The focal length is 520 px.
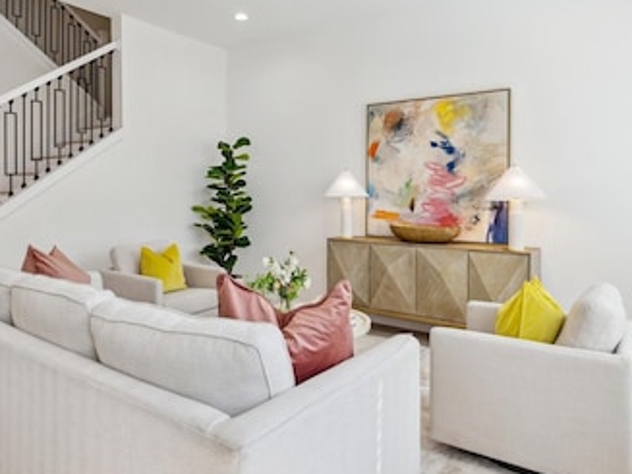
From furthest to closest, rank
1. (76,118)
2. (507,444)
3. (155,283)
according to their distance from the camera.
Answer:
(76,118), (155,283), (507,444)

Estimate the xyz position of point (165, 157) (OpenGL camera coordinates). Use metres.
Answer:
(-1.58, 0.84, -5.24)

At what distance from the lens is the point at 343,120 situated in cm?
509

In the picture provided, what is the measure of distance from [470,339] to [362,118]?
118 inches

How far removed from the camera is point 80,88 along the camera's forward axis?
5799 mm

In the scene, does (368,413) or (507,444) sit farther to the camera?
(507,444)

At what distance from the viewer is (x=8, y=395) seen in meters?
1.79

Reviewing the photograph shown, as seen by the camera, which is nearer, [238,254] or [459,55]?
[459,55]

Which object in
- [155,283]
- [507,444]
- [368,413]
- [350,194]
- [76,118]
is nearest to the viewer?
[368,413]

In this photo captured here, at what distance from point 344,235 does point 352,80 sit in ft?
4.97

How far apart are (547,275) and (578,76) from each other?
1.53 m

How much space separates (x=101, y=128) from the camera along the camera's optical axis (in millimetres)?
5068

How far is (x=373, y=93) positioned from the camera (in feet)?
16.0

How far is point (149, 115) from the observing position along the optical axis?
5.05 metres

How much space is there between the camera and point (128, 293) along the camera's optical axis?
402cm

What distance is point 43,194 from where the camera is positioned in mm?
4272

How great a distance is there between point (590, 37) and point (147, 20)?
12.6 ft

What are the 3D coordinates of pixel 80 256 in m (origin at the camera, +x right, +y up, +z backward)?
(-2.14, -0.16, -4.58)

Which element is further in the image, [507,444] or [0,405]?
[507,444]

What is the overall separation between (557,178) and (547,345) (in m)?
2.14

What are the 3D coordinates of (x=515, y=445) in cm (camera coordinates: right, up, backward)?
(85, -89, -244)

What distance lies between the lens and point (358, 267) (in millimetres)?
4629

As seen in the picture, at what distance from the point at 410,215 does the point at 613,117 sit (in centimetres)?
170
